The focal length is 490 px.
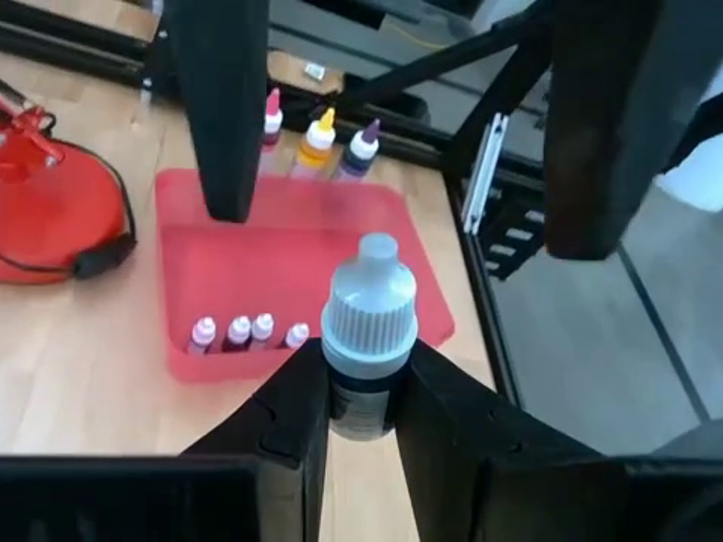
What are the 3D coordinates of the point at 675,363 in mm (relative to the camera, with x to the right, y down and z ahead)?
(1293, 384, 2117)

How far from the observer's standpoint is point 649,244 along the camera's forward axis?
2.616m

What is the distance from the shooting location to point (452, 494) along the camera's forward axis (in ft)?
0.225

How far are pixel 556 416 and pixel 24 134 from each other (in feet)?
5.597

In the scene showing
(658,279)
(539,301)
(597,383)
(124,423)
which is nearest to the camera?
(124,423)

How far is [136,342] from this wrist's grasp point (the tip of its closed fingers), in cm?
33.5

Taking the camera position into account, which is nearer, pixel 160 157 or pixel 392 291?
pixel 392 291

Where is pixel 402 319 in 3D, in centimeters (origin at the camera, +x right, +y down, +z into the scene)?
(0.7, 0.8, 8.3)

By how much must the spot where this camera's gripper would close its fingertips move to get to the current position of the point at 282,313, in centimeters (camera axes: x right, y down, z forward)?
(-7.7, 2.1, 35.1)

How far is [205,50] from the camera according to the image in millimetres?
58

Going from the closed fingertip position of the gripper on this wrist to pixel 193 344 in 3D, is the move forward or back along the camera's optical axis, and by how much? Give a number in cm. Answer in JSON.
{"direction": "forward", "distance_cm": 27.3}

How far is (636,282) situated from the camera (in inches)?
92.87

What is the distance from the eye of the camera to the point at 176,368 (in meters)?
0.360

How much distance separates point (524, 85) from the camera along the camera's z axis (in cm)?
60.5

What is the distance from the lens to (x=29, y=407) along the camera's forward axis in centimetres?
32.5

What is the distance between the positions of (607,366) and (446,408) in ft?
6.891

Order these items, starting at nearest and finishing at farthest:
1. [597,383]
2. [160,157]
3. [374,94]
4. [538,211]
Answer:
[160,157]
[374,94]
[538,211]
[597,383]

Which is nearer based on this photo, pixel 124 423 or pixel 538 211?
pixel 124 423

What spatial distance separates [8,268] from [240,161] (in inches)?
15.30

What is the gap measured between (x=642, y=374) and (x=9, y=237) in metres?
2.171

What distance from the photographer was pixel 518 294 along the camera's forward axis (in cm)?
196.9

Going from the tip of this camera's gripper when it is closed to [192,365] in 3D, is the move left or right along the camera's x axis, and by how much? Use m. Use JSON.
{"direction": "left", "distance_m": 0.126}

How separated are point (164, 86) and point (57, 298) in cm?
29.1

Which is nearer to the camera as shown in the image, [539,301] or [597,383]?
[597,383]

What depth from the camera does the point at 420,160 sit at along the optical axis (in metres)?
0.696

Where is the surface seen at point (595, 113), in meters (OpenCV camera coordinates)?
(0.030, -0.020, 0.065)
